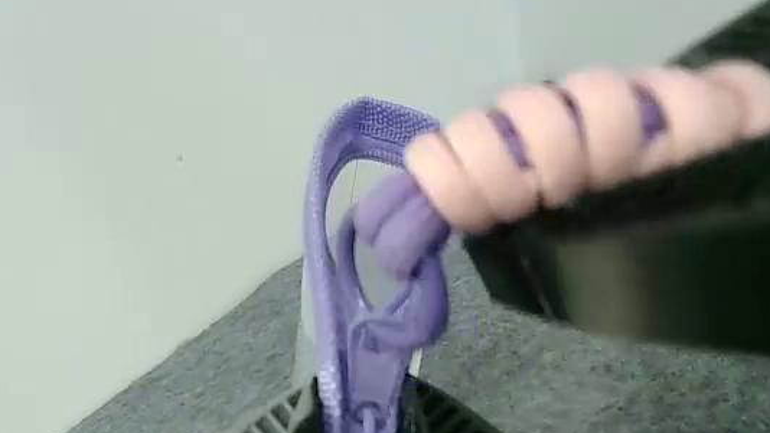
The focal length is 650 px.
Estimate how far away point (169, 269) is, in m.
0.518
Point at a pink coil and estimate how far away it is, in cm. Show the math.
Position in the image: (552, 142)
Endpoints: (578, 73), (616, 185)
Span in pixels = √((616 - 578)² + (185 - 73)²) = 118 px
True span ≈ 1.6 cm
Depth = focal length · true span / span in pixels = 650 · 1.6 / 118 = 8.8 cm
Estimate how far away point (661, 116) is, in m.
0.084
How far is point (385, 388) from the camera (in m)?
0.126
